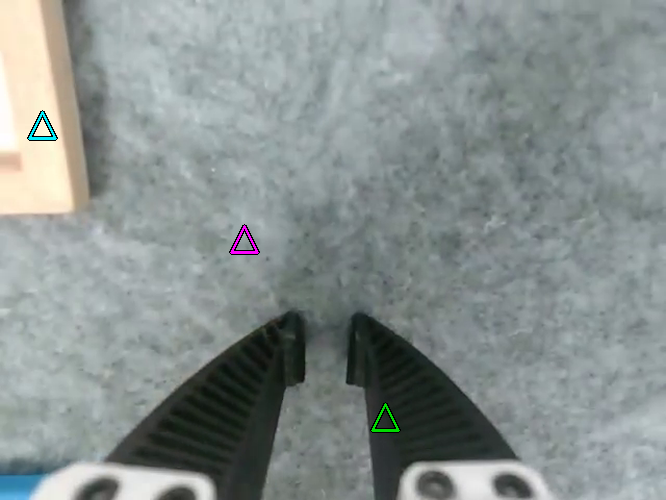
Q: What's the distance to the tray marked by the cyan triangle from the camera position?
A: The depth of the tray marked by the cyan triangle is 0.095m.
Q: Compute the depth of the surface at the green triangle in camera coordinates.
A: The surface at the green triangle has a depth from the camera of 0.089m.
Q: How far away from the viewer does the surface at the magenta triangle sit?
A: Seen from the camera, the surface at the magenta triangle lies at a depth of 0.111m.
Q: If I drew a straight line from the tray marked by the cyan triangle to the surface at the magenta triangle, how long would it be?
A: In the real scene, the tray marked by the cyan triangle and the surface at the magenta triangle are separated by 0.046m, point to point.
